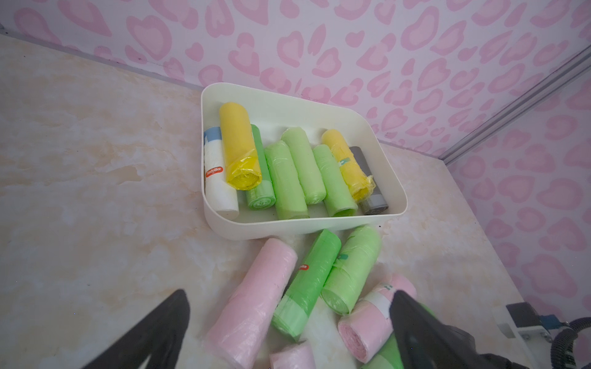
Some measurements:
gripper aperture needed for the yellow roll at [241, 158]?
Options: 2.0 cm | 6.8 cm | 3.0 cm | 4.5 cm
4.5 cm
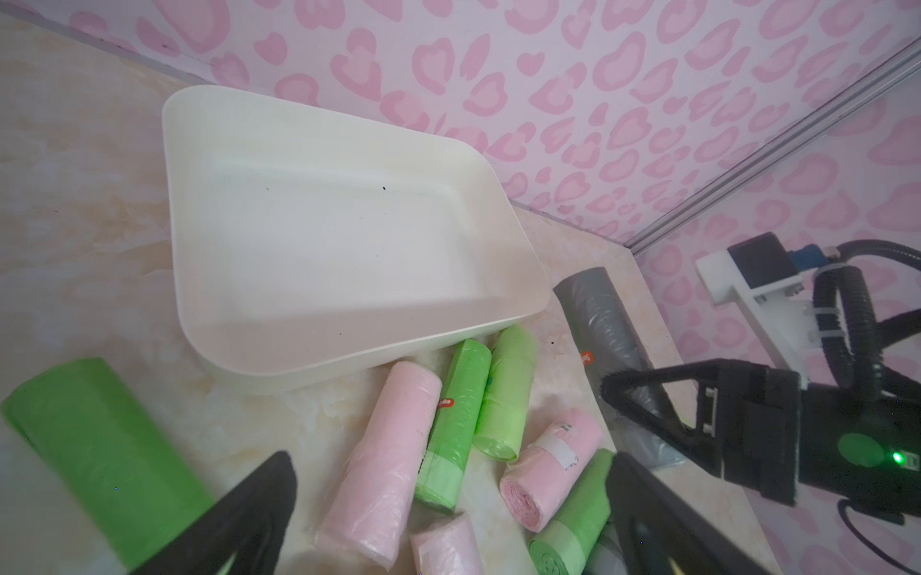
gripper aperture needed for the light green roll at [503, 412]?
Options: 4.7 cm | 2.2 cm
4.7 cm
